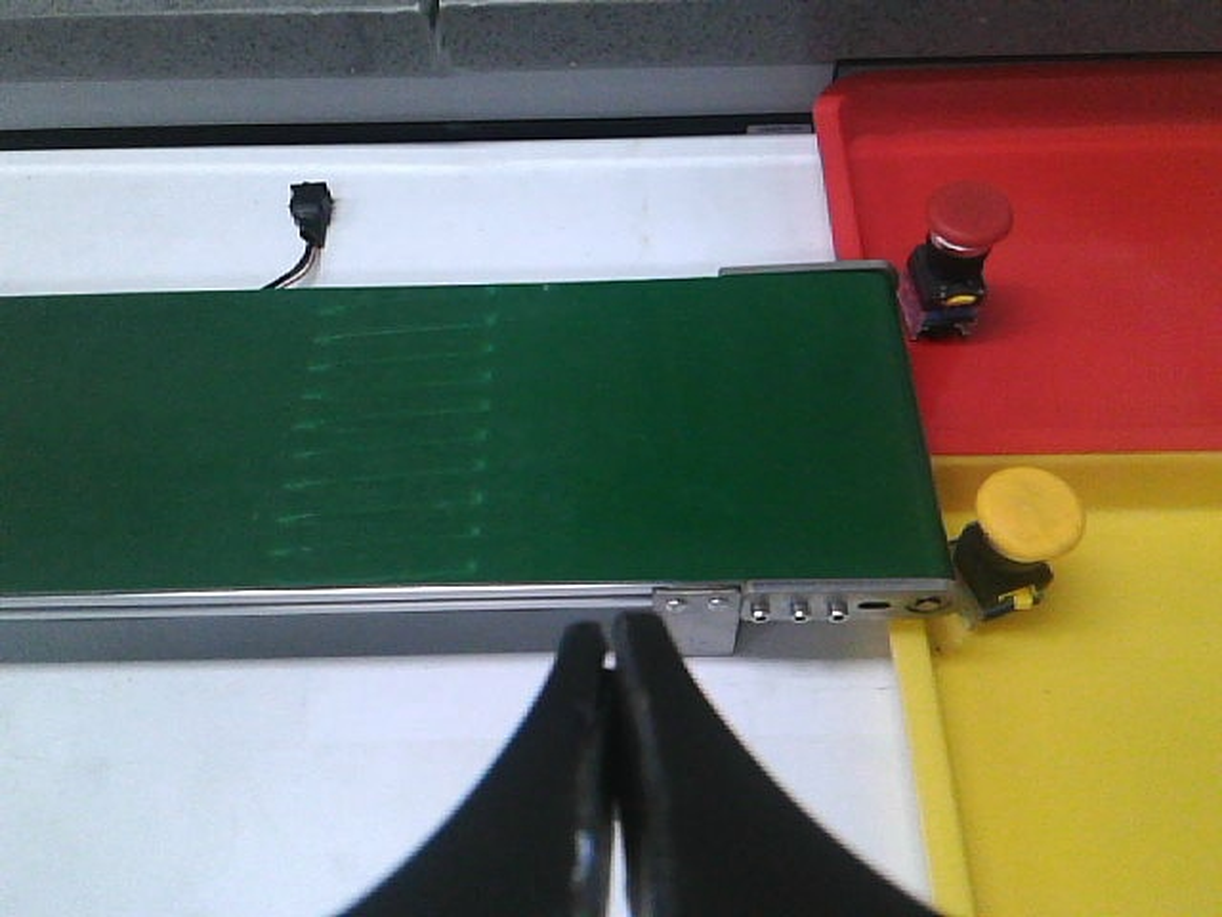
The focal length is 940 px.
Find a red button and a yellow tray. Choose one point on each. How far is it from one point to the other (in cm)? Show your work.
Red button: at (969, 214), depth: about 42.2 cm
Yellow tray: at (1066, 717), depth: about 37.7 cm
Difference in the image plane: about 21.1 cm
Depth difference = 42.2 - 37.7 = 4.5 cm
Straight-line distance = sqrt(difference in the image plane^2 + depth difference^2) = sqrt(21.1^2 + 4.5^2) = 21.6 cm
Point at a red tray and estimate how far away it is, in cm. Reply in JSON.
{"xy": [1093, 354], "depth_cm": 47.2}
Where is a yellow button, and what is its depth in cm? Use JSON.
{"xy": [1028, 511], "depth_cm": 34.5}
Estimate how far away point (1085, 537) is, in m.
0.42
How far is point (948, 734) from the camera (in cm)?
37.7
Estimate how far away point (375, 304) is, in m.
0.42
